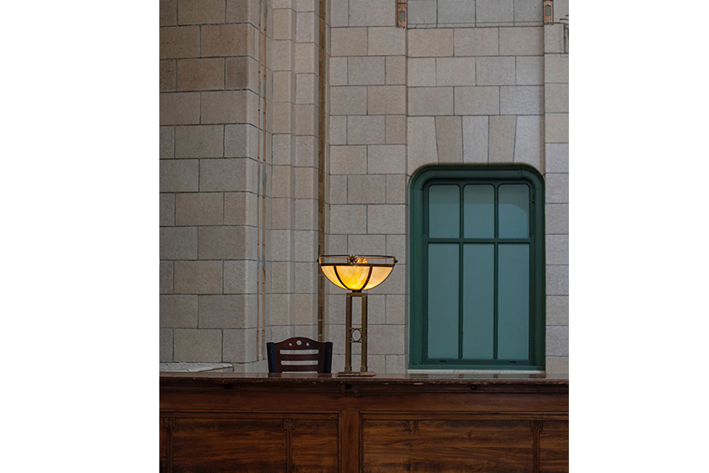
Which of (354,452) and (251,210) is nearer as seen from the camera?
(354,452)

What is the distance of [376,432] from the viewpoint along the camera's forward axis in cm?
398

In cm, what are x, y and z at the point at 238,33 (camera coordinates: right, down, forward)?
(-77, -136, 570)

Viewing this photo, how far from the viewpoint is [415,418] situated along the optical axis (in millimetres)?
3965

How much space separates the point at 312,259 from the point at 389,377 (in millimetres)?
2510

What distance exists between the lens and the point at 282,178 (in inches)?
248

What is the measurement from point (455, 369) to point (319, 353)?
2054 millimetres

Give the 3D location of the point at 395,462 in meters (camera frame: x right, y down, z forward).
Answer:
(0.19, 1.06, 3.95)

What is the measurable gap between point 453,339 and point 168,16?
332 centimetres

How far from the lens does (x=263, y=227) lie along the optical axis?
20.0 ft

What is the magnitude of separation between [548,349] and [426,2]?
2896 mm

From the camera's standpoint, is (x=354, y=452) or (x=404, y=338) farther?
(x=404, y=338)

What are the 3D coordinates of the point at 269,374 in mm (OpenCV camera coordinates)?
(-430, 699, 4282)

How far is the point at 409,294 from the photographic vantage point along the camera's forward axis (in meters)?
6.84

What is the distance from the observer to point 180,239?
584 cm

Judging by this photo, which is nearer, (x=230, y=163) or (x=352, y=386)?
(x=352, y=386)

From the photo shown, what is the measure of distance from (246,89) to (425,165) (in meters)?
1.75

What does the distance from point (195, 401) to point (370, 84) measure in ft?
11.2

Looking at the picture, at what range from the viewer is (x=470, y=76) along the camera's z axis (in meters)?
6.67

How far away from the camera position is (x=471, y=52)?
21.9 feet

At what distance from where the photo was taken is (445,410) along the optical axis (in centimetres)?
395
